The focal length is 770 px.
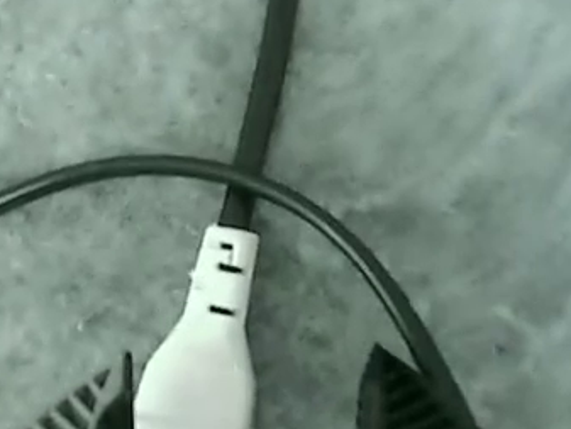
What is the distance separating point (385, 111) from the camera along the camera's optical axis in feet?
0.427

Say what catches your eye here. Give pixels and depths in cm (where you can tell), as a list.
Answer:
- white plug (202, 392): 12.6 cm
- black cord (273, 9)

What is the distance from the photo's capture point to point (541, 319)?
0.421 ft

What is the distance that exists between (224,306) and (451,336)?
0.037 m

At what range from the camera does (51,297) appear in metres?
0.133

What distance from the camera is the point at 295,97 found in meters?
0.131

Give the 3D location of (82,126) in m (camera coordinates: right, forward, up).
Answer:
(-0.036, 0.133, 0.016)

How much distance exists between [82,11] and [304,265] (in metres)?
0.059

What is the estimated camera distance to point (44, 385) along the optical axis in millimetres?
133

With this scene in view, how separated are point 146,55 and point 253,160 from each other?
0.087ft

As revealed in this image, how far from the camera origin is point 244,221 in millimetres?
130

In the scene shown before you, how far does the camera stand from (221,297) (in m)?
0.129

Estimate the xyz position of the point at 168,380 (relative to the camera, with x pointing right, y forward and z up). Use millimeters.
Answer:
(-19, 127, -28)

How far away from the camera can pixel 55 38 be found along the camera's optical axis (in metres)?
0.134

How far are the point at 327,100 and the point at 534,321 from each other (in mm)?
49
